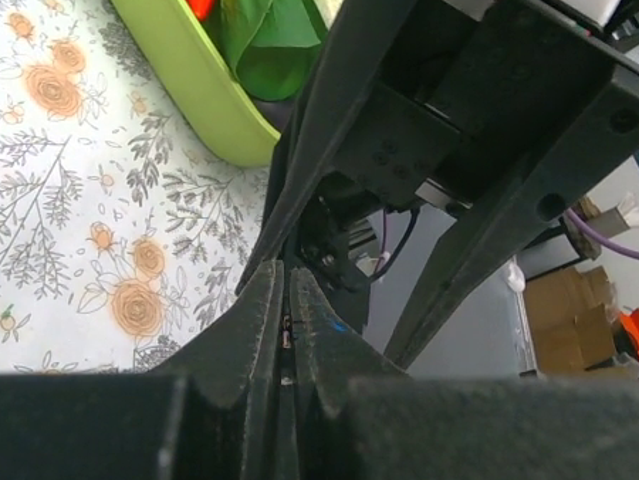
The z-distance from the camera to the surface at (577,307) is 230.7 centimeters.
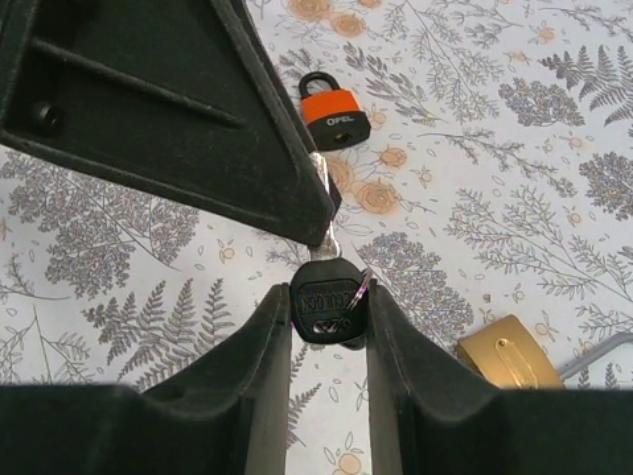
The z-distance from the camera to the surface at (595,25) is 47.6 centimeters.
